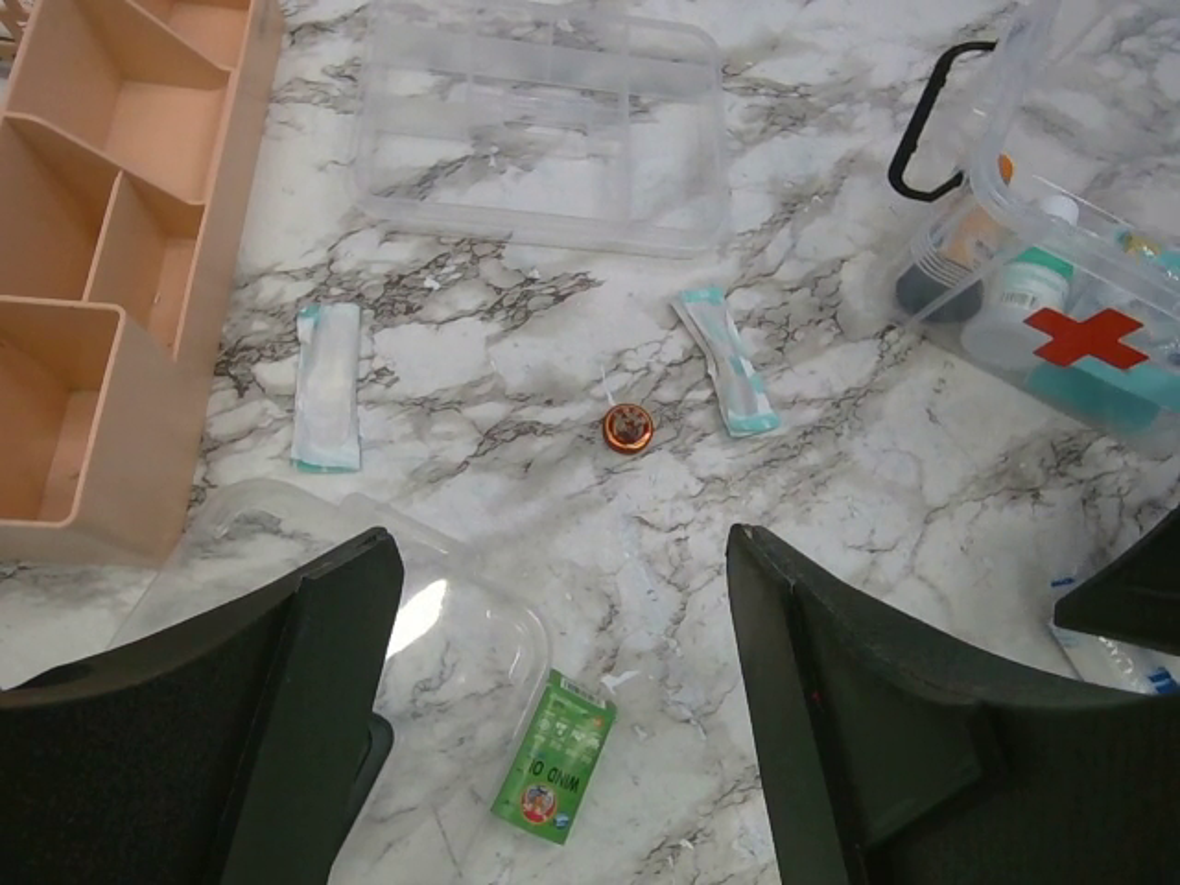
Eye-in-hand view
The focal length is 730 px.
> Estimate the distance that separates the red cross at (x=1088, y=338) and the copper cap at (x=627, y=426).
I get 24.6 cm.
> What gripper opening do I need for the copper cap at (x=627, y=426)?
I'd say 2.6 cm.
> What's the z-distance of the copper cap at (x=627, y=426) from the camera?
About 36.8 cm.
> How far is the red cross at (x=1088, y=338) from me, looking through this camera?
I'd say 37.4 cm.
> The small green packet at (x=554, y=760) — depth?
I'd say 30.1 cm.
